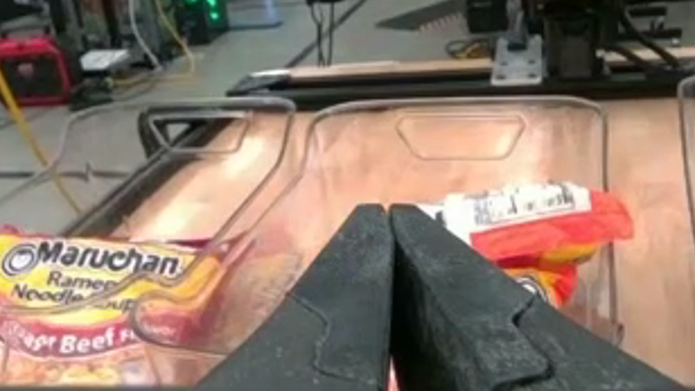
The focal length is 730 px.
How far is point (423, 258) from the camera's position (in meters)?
0.088

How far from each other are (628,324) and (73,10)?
4384 mm

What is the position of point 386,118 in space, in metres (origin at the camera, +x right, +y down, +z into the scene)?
(0.039, -0.077, 0.727)

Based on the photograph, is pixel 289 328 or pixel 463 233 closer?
pixel 289 328

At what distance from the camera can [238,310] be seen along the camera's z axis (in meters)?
0.451

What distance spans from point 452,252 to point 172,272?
0.990 ft

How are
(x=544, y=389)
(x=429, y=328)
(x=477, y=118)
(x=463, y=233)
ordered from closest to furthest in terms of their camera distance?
1. (x=544, y=389)
2. (x=429, y=328)
3. (x=463, y=233)
4. (x=477, y=118)

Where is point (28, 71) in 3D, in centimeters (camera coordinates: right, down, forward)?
(-186.9, -72.4, 416.1)

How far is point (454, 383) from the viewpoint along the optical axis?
7.5 centimetres

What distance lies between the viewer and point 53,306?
0.361 m

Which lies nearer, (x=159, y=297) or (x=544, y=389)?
(x=544, y=389)

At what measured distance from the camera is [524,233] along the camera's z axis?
32.7 cm

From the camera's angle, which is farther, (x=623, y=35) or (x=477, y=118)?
(x=623, y=35)

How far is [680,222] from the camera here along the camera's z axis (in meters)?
0.488

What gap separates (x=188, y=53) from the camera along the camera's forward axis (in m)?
4.596

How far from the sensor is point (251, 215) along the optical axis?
56.5 cm

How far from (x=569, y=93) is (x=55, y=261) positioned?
0.528 meters

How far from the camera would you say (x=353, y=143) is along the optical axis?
2.230 ft

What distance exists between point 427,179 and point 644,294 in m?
0.209

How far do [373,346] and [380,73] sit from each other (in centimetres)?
80.9

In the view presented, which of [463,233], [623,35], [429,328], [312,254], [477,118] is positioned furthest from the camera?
[623,35]

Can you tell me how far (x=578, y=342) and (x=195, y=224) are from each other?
0.522 metres

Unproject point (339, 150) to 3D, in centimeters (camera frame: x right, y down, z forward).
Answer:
(-0.8, -4.2, 66.7)
